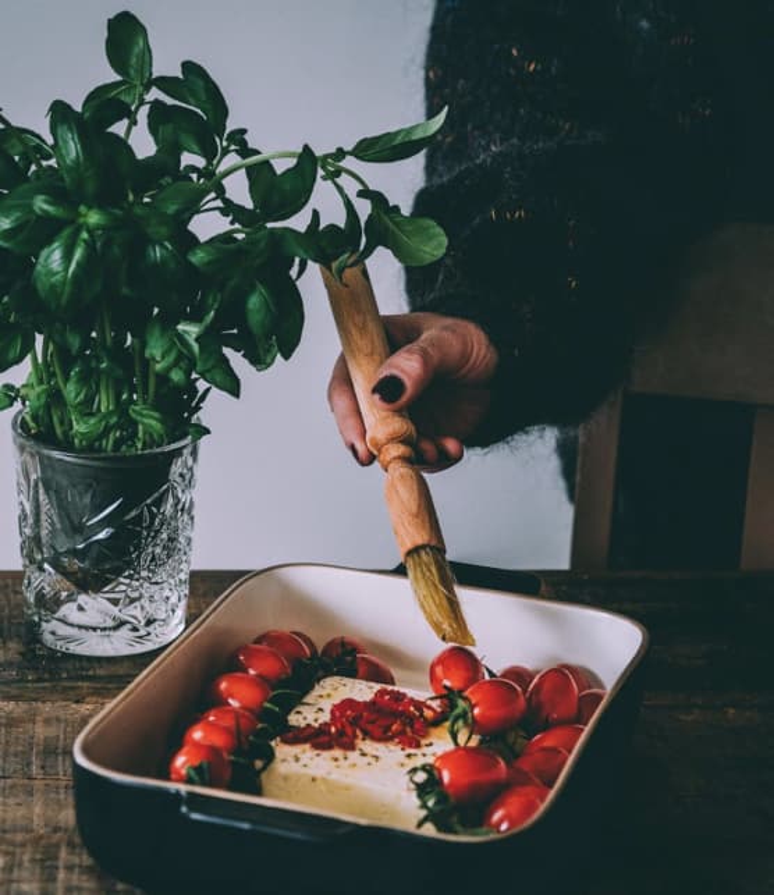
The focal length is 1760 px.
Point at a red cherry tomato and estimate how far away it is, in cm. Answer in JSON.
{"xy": [471, 774], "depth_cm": 75.5}
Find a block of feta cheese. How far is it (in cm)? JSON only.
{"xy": [354, 769], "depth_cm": 76.7}
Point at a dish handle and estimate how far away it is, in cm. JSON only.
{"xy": [261, 819], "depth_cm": 66.4}
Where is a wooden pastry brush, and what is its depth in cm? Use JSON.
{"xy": [394, 457], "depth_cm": 88.7}
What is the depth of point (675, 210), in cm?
121.1
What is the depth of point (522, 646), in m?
0.894
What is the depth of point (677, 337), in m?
1.215
